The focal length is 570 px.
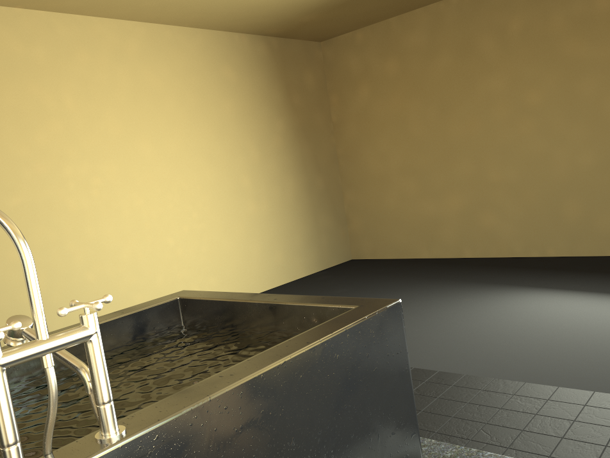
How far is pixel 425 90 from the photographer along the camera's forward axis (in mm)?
6015

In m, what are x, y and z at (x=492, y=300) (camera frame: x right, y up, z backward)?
(1.41, -0.54, -4.26)

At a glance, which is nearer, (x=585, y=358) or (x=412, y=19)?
(x=585, y=358)

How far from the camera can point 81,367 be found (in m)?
1.04

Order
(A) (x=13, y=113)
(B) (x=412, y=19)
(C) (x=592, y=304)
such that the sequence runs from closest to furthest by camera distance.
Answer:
(C) (x=592, y=304), (A) (x=13, y=113), (B) (x=412, y=19)

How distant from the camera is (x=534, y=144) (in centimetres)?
537

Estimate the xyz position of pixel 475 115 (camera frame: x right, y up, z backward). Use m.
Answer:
(1.72, 1.14, -5.71)

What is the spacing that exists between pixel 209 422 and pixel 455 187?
17.2 ft

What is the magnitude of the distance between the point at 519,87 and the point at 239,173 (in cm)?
283

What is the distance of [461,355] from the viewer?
3237 millimetres

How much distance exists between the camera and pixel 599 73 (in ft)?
16.1

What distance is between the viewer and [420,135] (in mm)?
6144

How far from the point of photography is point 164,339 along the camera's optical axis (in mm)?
2088

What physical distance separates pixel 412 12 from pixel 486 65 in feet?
3.32

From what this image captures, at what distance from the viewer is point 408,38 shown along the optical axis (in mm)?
6038

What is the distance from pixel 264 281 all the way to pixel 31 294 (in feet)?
16.4

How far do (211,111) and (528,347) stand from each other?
143 inches

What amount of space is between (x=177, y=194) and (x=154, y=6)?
160 centimetres

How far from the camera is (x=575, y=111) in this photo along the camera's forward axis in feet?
16.7

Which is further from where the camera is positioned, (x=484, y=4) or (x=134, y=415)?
(x=484, y=4)

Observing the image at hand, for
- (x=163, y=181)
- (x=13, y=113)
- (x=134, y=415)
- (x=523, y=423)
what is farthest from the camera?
(x=163, y=181)

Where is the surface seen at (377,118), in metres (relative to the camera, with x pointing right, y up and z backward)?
(0.83, 1.26, -6.46)
